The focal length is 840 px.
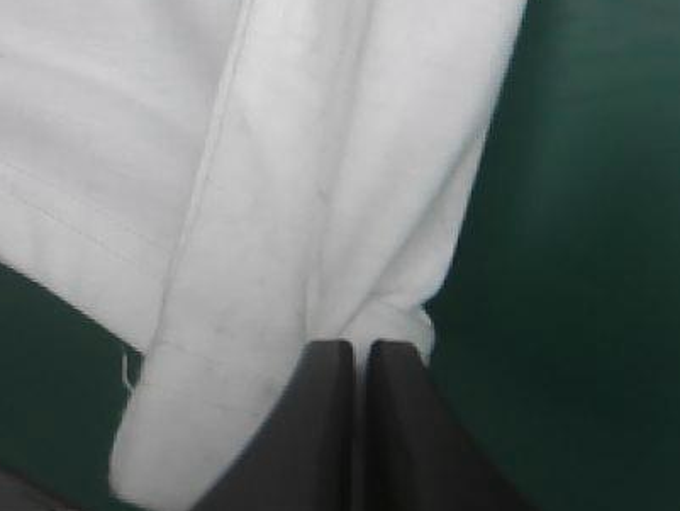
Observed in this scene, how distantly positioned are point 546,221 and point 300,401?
9.4 centimetres

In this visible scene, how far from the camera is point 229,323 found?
0.589 ft

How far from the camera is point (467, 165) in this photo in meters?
0.16

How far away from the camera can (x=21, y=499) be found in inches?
9.40

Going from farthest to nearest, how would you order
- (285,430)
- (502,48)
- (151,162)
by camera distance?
(151,162) > (502,48) > (285,430)

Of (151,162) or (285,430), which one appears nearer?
(285,430)

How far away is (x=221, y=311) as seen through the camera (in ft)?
0.59

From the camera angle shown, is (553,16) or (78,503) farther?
(78,503)

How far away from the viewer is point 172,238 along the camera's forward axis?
198 millimetres

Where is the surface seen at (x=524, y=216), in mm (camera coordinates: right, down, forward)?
(39, -8, 178)

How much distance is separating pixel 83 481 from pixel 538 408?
0.12 meters

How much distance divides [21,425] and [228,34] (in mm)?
117

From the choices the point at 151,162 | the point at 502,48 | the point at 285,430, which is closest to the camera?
the point at 285,430

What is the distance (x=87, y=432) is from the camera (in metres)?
0.22

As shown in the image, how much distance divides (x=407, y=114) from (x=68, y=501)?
140 millimetres

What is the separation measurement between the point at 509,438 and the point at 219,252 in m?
0.07

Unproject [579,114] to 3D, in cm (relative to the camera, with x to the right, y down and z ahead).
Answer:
(5.0, -2.9, 17.2)

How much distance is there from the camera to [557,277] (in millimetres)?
178

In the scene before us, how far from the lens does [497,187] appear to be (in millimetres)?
179

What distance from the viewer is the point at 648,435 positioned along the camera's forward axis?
6.95 inches

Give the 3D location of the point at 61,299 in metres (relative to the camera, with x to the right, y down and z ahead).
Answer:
(-0.071, 0.011, 0.217)

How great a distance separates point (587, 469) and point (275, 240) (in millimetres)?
81

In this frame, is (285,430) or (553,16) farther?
(553,16)
